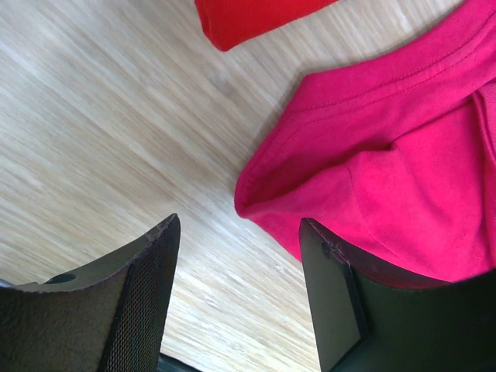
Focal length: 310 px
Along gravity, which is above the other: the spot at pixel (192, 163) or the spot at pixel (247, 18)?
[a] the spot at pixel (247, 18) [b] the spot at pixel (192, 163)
a
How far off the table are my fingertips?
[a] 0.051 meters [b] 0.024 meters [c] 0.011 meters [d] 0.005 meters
b
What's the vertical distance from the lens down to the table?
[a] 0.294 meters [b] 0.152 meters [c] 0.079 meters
b
